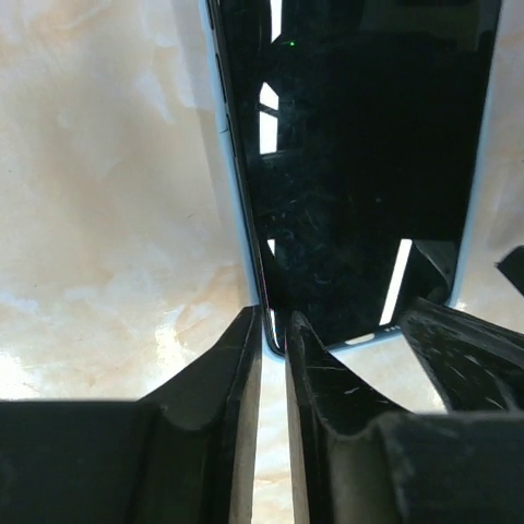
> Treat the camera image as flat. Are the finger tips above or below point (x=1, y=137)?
Below.
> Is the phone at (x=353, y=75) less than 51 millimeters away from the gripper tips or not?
No.
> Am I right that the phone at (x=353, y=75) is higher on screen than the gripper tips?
Yes.
